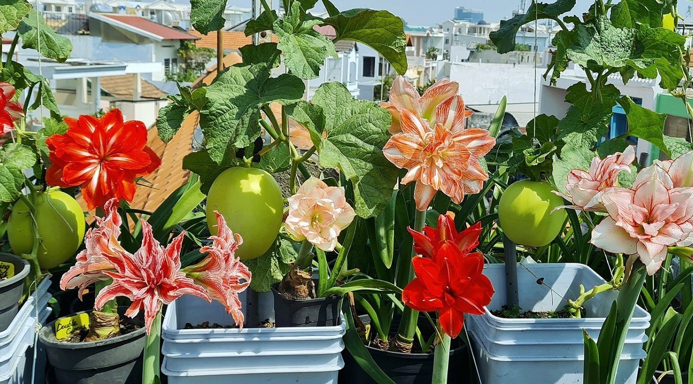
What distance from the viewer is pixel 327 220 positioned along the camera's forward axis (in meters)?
1.05

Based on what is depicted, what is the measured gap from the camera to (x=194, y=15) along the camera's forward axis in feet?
3.25

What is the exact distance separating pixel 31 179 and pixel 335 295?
667mm

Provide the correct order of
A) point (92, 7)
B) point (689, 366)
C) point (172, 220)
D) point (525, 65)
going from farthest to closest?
point (92, 7), point (525, 65), point (172, 220), point (689, 366)

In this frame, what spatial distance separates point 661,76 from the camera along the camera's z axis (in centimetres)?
124

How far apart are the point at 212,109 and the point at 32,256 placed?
0.57m

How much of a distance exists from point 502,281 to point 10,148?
100cm

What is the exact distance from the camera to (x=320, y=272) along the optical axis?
3.90ft

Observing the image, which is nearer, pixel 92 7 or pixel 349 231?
pixel 349 231

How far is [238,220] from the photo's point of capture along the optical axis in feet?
3.42

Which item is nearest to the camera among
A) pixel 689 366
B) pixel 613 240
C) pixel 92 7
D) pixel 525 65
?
pixel 613 240

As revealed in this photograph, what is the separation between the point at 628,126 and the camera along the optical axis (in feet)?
4.20

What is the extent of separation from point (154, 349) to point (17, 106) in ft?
1.87

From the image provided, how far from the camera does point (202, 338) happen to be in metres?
1.06

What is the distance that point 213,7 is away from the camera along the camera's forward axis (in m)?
1.01

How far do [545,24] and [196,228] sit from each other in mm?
916

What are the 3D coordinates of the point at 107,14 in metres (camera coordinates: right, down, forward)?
(-10.35, -7.67, 28.83)

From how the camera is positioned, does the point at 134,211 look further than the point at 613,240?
Yes

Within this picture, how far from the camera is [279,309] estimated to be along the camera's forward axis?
47.1 inches

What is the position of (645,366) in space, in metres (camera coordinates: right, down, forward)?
(0.49, 0.29, 1.10)

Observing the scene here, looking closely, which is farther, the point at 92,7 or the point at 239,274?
the point at 92,7

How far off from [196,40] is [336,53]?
31.9m

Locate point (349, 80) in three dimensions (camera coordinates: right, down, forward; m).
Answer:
(0.14, -4.48, 26.79)
